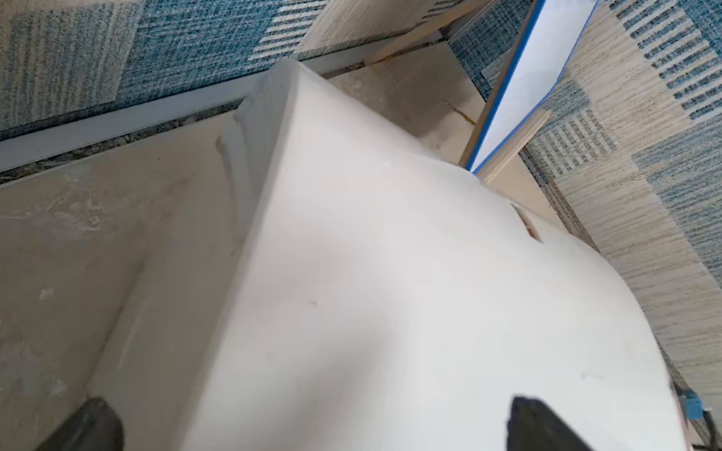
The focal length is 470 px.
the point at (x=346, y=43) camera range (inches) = 22.6
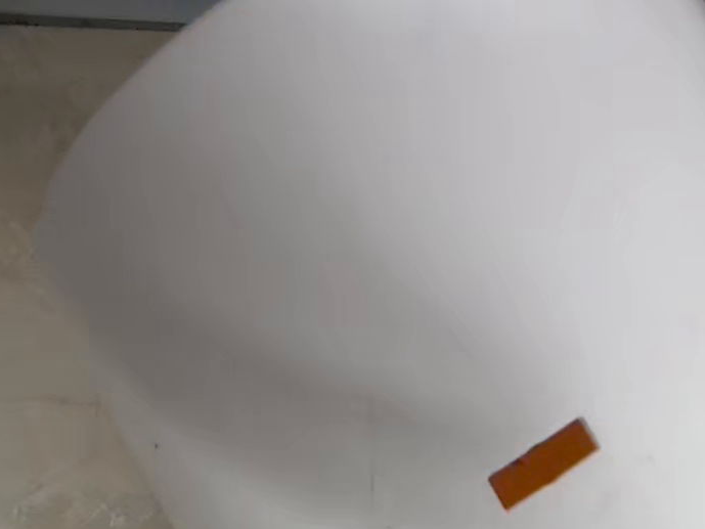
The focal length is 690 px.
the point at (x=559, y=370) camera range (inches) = 5.2
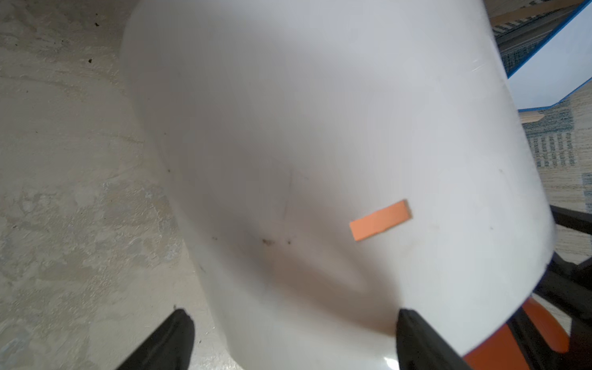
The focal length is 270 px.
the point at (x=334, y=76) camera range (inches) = 3.6
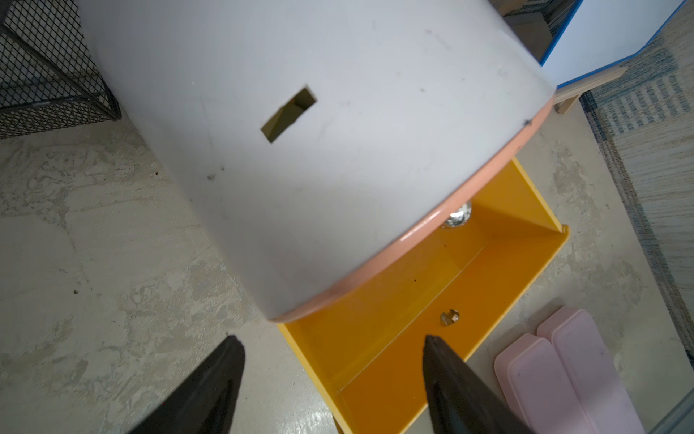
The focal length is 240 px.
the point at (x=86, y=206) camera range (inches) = 10.6
